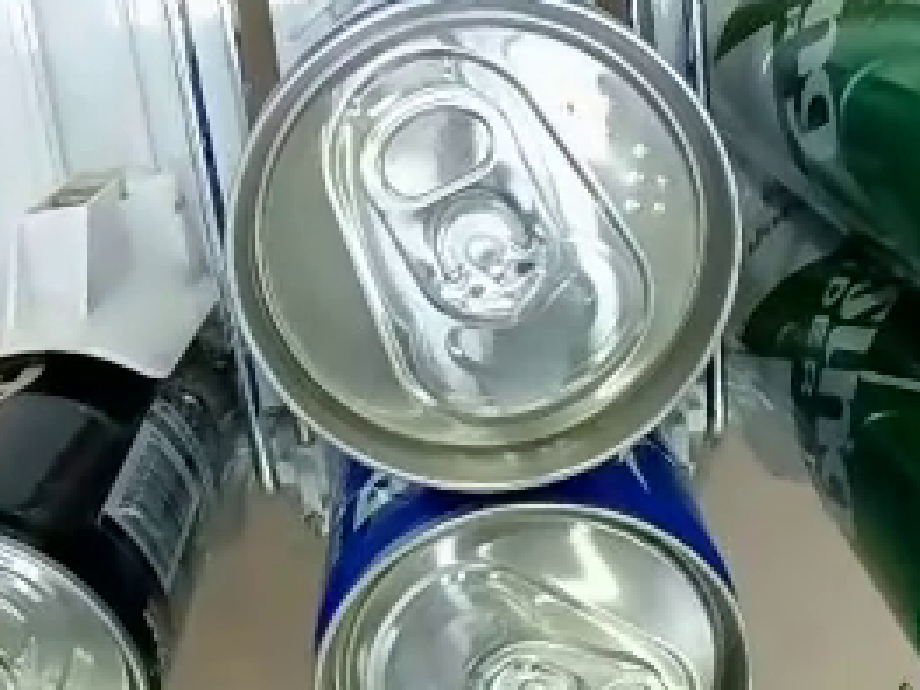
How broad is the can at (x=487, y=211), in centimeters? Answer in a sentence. A grasp on the can at (x=487, y=211) requires a jaw opening of about 5.1 centimeters.
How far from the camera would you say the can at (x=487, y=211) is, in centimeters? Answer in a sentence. Seen from the camera, the can at (x=487, y=211) lies at a depth of 12.2 centimeters.
